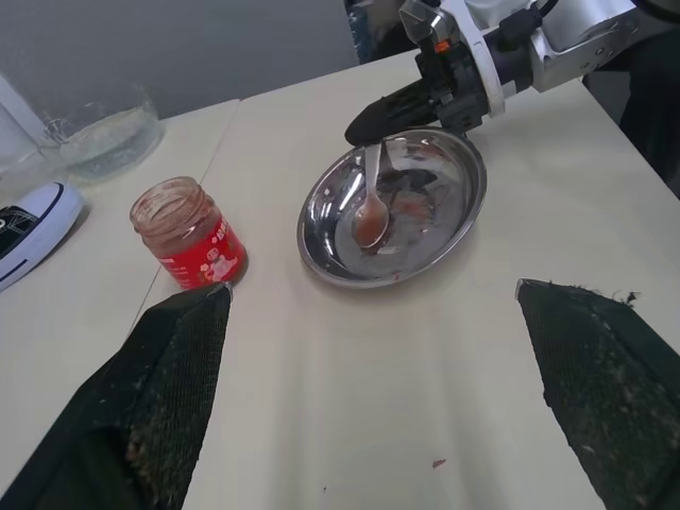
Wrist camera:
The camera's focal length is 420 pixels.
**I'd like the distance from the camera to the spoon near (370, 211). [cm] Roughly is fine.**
33 cm

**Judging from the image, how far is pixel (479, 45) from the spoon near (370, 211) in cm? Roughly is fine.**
14 cm

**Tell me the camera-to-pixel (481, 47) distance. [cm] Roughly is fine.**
28 cm

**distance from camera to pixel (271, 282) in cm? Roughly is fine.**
32 cm

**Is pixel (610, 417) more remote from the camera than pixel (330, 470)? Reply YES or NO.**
NO

